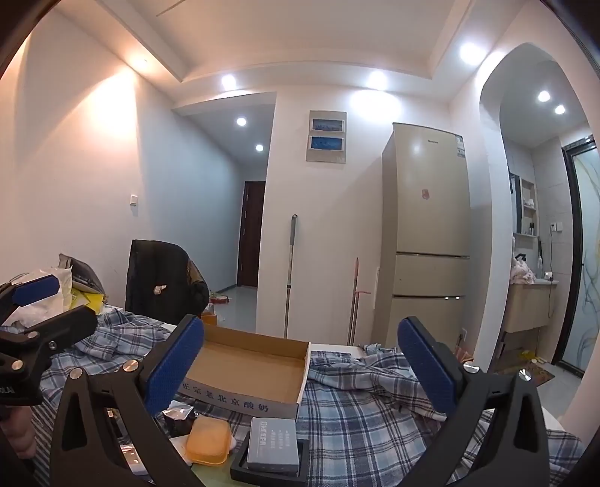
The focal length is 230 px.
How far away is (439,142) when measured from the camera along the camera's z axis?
3.780 feet

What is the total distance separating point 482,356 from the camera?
1.177m

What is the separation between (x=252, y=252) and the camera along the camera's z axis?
453.5 cm

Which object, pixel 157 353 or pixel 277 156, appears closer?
pixel 157 353

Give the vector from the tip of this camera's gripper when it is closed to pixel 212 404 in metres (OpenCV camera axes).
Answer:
(-0.118, 0.173, 0.117)

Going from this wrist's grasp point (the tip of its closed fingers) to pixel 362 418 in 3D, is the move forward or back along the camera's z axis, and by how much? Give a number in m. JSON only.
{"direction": "forward", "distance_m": 0.115}

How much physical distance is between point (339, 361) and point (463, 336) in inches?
63.50

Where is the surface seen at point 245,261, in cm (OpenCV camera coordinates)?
(-107.3, 22.4, 455.8)

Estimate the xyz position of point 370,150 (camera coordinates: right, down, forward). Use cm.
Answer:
(58.5, -81.7, 170.4)

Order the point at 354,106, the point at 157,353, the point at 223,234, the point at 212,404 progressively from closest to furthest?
the point at 157,353 → the point at 212,404 → the point at 354,106 → the point at 223,234

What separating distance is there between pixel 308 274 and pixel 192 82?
2.167m

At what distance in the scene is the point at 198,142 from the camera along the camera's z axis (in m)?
2.700

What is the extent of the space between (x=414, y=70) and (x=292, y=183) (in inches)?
59.87

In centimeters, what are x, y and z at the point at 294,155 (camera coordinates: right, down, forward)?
(-3.5, -77.7, 178.9)

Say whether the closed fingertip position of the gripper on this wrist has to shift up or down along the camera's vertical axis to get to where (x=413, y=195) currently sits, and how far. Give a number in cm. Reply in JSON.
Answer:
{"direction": "up", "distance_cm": 35.4}

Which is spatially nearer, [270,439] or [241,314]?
[270,439]

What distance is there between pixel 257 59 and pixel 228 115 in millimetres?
1054

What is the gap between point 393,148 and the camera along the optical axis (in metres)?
1.270

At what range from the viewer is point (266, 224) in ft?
5.953

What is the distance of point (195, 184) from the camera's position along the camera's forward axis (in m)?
2.805

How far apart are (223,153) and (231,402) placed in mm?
3897

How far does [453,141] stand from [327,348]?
1.481 meters

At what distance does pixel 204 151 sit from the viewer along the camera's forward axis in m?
2.902

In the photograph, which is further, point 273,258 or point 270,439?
point 273,258

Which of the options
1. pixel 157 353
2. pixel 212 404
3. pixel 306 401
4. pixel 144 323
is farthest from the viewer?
pixel 144 323

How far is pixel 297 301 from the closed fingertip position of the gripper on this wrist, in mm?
1670

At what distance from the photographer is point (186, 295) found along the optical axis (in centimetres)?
142.3
